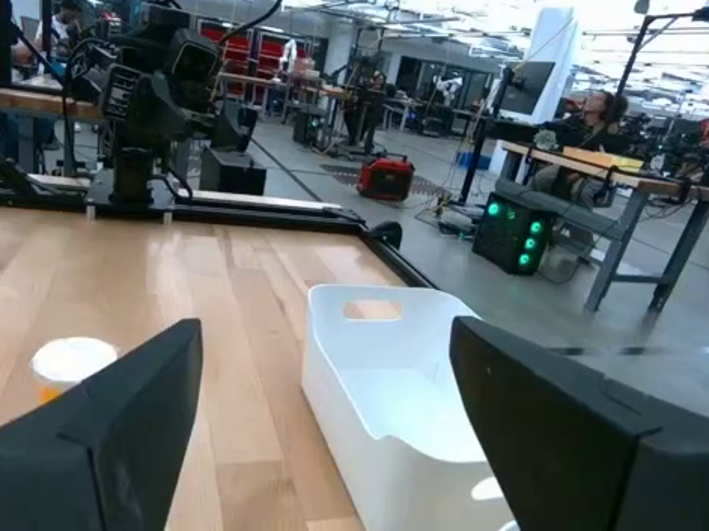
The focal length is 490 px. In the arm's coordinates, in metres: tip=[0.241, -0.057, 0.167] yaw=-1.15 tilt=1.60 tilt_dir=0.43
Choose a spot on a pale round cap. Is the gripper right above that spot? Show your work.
Pale round cap: pixel (69, 358)
Going straight down, the gripper lands: below the picture
Gap right in the picture ≈ -0.123 m
Gap up in the picture ≈ 0.150 m
Picture right, in the arm's axes = (cos(yaw), sin(yaw)) = (cos(-1.15), sin(-1.15)) = (0.408, -0.913)
Picture up, in the arm's axes = (-sin(yaw), cos(yaw)) = (0.913, 0.408)
Move = gap right * picture right + gap up * picture up = -0.123 * (0.408, -0.913) + 0.150 * (0.913, 0.408) = (0.087, 0.173) m
Goal = tip + move = (0.241, -0.057) + (0.087, 0.173) = (0.328, 0.116) m
Length of the move = sqrt(0.087^2 + 0.173^2) = 0.194 m
Lined up (within 0.02 m)? 0.194 >= 0.02, so no
